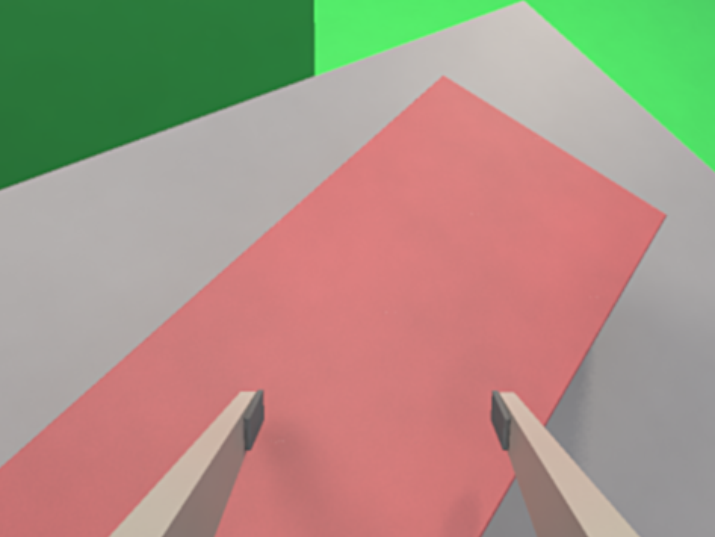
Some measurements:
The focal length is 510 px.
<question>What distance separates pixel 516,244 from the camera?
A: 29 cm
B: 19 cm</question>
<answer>B</answer>
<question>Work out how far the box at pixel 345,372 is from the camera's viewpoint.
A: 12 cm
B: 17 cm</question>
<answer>B</answer>
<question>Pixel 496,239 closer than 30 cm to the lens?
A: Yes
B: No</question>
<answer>A</answer>
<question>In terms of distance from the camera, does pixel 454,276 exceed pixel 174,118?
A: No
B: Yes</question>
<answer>A</answer>
